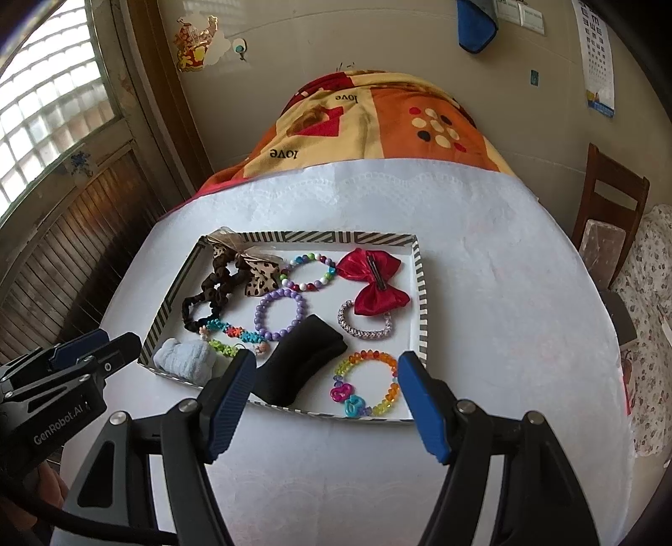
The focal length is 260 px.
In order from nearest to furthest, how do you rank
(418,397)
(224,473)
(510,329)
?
(418,397), (224,473), (510,329)

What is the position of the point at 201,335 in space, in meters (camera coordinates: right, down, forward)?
(-0.156, 0.062, 0.298)

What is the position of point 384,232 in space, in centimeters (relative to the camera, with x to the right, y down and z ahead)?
(7.8, -7.0, 32.3)

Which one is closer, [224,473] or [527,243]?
[224,473]

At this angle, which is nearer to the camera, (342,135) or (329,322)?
(329,322)

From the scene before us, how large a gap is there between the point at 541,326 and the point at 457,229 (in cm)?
19.0

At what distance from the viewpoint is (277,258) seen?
348mm

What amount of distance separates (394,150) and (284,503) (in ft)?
1.707

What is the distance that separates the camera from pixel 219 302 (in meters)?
0.314

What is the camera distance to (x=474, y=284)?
29.8 centimetres

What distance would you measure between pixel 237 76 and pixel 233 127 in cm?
17.1

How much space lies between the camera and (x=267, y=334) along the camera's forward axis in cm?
29.0

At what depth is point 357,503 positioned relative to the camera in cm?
17.1

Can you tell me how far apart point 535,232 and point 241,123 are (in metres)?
0.791

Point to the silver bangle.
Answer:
(365,325)

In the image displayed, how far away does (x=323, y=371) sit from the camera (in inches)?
10.18

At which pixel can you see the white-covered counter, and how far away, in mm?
(504,294), 280 mm

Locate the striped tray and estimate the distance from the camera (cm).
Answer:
[422,289], 27.0 cm

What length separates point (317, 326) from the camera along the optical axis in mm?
269

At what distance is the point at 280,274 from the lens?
1.141ft
